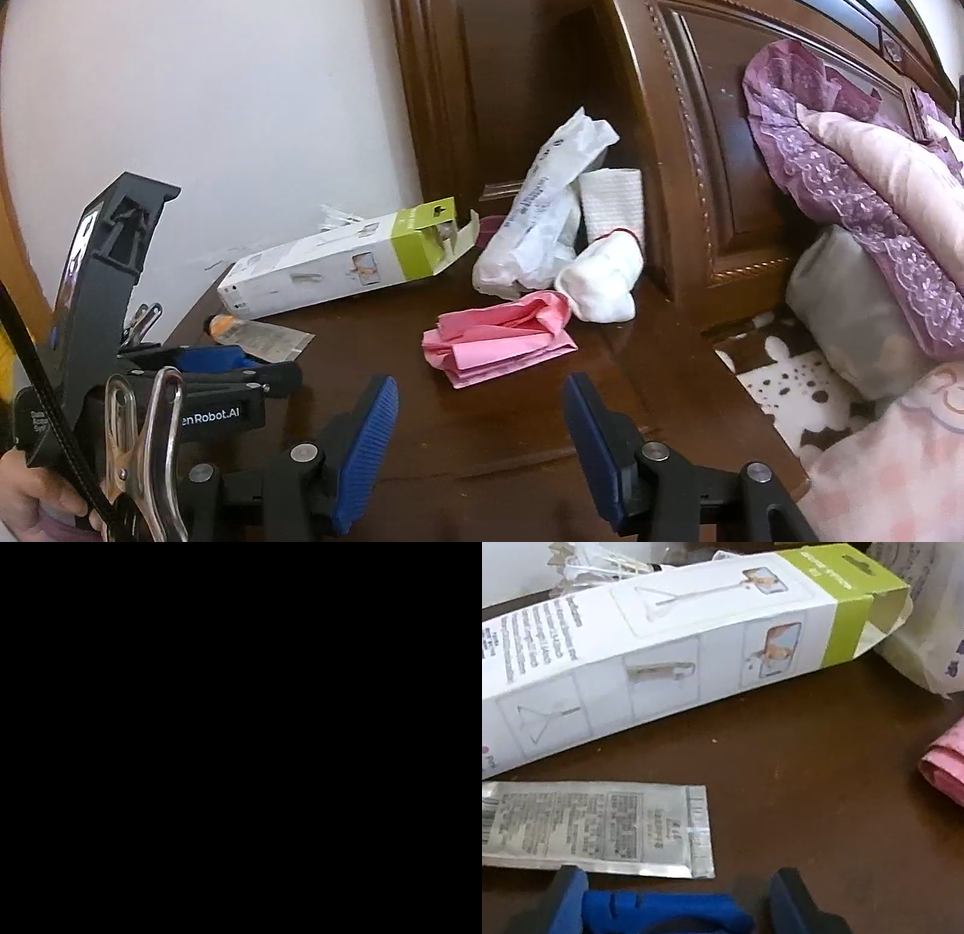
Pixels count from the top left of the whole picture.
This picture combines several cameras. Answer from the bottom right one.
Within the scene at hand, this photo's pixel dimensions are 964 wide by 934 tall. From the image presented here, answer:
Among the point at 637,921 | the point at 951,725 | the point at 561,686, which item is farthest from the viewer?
the point at 951,725

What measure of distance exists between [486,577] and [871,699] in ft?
0.834

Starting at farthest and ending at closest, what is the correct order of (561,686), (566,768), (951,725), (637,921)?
(951,725)
(566,768)
(561,686)
(637,921)

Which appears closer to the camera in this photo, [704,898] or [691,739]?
[704,898]

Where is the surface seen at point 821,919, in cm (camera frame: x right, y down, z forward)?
(2.5, 4.3, 9.2)

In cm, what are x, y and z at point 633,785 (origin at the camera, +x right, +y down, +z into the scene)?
(-3.2, 1.7, 14.7)

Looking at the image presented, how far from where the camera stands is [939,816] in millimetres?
155

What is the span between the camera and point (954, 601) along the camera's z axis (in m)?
0.184

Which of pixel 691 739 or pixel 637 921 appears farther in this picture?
pixel 691 739

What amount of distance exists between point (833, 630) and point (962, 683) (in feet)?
0.233

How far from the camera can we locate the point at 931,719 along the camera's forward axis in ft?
0.649

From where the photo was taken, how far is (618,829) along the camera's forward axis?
0.432 feet

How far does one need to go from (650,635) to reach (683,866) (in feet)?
0.258

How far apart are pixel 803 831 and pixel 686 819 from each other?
0.042m

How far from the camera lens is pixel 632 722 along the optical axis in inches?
6.34

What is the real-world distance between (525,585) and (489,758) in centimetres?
17.5

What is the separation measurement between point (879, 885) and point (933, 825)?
0.040 metres

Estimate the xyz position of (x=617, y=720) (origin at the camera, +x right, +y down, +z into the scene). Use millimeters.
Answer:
(-40, -7, 156)

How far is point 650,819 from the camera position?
0.138 metres

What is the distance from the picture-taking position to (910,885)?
13.2 cm

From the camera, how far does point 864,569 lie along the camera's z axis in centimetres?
18.1

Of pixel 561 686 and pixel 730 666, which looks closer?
pixel 561 686

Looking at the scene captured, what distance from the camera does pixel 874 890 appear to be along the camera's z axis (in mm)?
130
